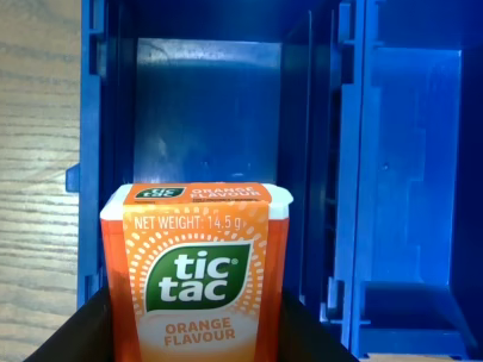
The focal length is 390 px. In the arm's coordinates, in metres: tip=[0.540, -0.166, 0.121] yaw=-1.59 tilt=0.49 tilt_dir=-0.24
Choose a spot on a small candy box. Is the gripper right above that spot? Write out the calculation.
Small candy box: at (199, 280)
Where the gripper would land: (189, 310)
Gap right in the image ~ 0.001 m
Gap up in the image ~ 0.013 m
Image right, in the arm's axes = (cos(yaw), sin(yaw)) = (cos(-1.59), sin(-1.59)) = (-0.019, -1.000)
Image up, in the arm's axes = (-sin(yaw), cos(yaw)) = (1.000, -0.019)
Move = gap right * image right + gap up * image up = 0.001 * (-0.019, -1.000) + 0.013 * (1.000, -0.019) = (0.013, -0.001) m
Goal = tip + move = (0.540, -0.166) + (0.013, -0.001) = (0.553, -0.167) m
Distance to move = sqrt(0.013**2 + (-0.001)**2) = 0.013 m
Lined up (within 0.02 m)? 0.013 < 0.02, so yes
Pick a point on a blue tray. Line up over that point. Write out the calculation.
Blue tray: at (92, 131)
Where the gripper would land: (189, 310)
Gap right in the image ~ -0.032 m
Gap up in the image ~ 0.048 m
Image right, in the arm's axes = (cos(yaw), sin(yaw)) = (cos(-1.59), sin(-1.59)) = (-0.019, -1.000)
Image up, in the arm's axes = (-sin(yaw), cos(yaw)) = (1.000, -0.019)
Move = gap right * image right + gap up * image up = -0.032 * (-0.019, -1.000) + 0.048 * (1.000, -0.019) = (0.049, 0.031) m
Goal = tip + move = (0.540, -0.166) + (0.049, 0.031) = (0.589, -0.135) m
Distance to move = sqrt(0.049**2 + 0.031**2) = 0.058 m
Lined up before moving (within 0.02 m)? 0.058 >= 0.02, so no
